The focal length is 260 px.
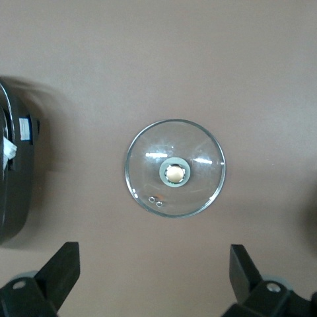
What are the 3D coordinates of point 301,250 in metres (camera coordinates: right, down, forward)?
(0.363, 0.235, 0.629)

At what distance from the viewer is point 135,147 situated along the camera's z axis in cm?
62.0

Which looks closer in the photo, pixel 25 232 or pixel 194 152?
pixel 194 152

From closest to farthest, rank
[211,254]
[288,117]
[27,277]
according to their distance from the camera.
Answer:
1. [27,277]
2. [288,117]
3. [211,254]

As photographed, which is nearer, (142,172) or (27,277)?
(27,277)

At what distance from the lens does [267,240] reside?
630 mm

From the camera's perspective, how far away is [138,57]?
1.965 ft

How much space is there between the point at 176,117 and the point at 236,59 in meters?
0.194

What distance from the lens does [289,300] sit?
0.096 metres

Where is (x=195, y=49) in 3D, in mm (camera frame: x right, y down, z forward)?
(85, -252, 591)

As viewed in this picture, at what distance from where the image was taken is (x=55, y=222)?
0.651 m

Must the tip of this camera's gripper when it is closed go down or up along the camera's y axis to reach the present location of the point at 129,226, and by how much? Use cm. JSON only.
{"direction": "down", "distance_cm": 10.5}

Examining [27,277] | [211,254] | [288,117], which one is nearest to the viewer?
[27,277]

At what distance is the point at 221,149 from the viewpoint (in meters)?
0.611

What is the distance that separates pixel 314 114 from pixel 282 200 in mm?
221

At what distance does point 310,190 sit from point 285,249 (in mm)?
164

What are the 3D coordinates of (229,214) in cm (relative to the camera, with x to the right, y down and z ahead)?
(17.7, 13.9, 62.8)

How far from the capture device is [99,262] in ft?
2.156

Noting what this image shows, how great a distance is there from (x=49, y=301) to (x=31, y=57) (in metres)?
0.626

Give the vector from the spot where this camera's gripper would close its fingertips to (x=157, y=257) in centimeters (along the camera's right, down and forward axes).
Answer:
(0.2, 18.7, 48.4)

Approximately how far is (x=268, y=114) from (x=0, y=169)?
57.6cm

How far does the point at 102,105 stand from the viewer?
614mm

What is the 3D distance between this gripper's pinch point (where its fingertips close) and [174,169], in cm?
40.4

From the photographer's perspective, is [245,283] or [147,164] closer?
[245,283]

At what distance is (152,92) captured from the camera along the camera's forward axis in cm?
60.6

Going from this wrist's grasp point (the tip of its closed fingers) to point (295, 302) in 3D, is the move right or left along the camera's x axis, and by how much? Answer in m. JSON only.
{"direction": "right", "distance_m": 0.057}

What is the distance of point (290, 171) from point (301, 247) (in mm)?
201
